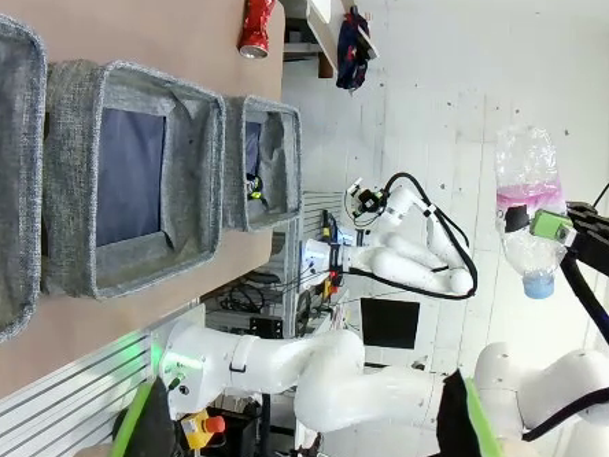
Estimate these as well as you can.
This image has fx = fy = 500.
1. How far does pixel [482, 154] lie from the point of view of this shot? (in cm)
about 379.2cm
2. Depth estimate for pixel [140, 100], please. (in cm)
about 56.6cm
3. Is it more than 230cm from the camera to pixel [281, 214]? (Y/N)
N
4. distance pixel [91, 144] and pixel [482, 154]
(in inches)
about 149.6in
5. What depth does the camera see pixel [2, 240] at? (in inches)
about 13.1in
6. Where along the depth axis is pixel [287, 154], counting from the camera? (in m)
about 0.990m
